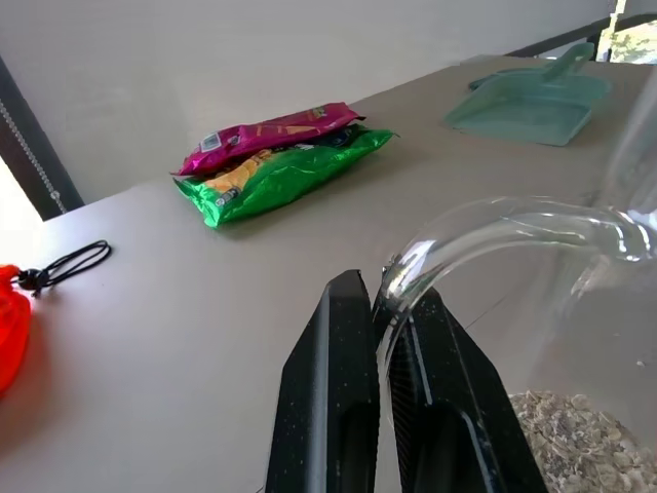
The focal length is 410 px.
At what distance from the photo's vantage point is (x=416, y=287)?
0.263 feet

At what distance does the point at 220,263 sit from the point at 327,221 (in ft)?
0.32

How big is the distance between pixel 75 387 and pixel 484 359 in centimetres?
26.2

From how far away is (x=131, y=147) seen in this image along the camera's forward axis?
598 millimetres

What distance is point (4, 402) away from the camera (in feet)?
0.80

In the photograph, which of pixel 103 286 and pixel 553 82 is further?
pixel 553 82

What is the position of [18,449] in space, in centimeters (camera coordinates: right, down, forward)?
(-16.8, 10.9, 21.6)

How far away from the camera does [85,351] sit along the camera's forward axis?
0.27 meters

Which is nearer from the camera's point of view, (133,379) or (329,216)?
(133,379)

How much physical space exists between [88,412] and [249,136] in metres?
0.29

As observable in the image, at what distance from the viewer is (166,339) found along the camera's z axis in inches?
10.51

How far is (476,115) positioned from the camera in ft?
1.59

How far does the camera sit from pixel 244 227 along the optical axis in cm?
36.6

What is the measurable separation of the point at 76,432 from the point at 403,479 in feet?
0.72

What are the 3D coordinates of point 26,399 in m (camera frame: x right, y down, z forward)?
(-0.185, 0.092, 0.243)

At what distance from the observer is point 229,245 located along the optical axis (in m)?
0.35
